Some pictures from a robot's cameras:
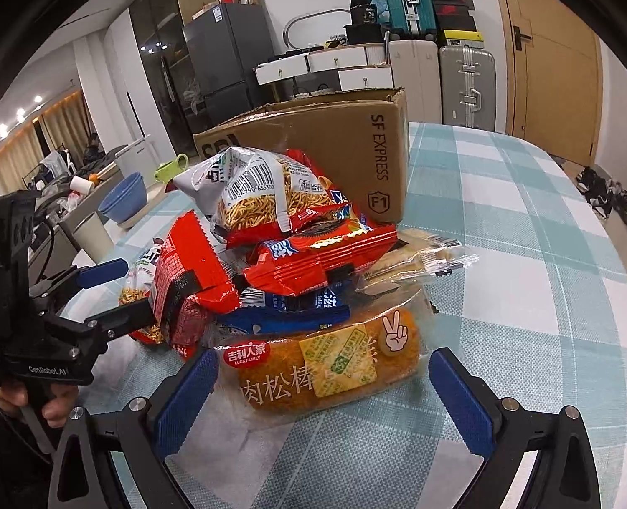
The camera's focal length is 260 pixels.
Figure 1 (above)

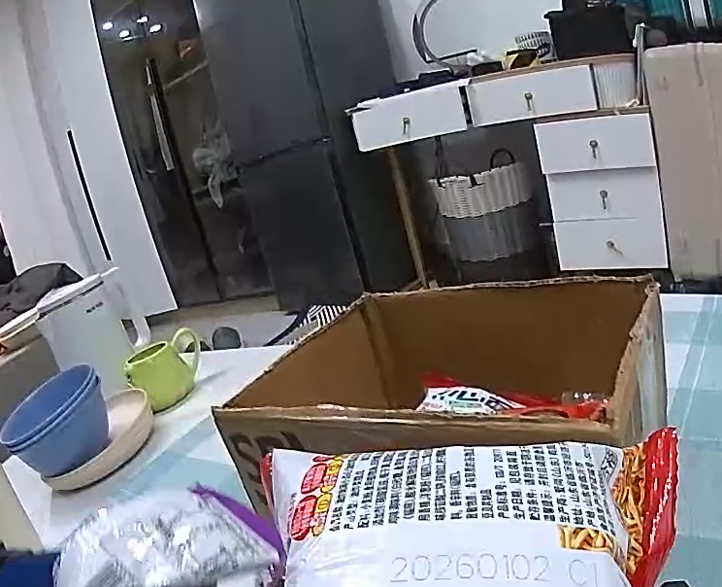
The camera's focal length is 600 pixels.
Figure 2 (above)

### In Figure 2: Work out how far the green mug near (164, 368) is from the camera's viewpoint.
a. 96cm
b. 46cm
a

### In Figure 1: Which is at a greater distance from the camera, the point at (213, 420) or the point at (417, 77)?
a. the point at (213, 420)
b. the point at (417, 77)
b

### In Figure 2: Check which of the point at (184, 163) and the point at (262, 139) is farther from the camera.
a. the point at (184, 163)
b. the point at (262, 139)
a

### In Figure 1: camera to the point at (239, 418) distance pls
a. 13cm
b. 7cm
a

